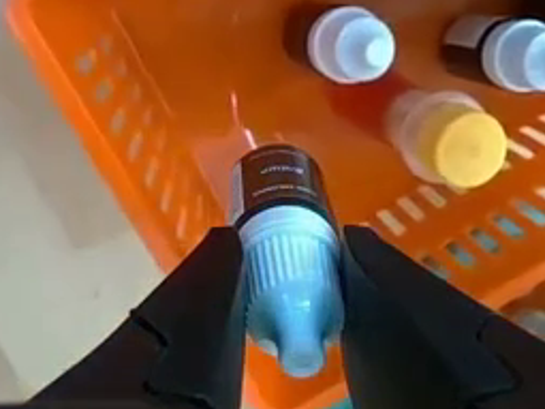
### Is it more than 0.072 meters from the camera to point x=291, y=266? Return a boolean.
true

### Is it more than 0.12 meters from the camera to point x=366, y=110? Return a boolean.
true

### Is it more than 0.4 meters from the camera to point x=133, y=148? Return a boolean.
false

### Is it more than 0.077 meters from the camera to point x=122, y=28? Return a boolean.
true

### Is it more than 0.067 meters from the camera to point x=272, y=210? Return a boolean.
true

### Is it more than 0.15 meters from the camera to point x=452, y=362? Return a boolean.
false

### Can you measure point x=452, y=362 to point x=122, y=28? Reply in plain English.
The straight-line distance between point x=452, y=362 and point x=122, y=28 is 0.140 meters.

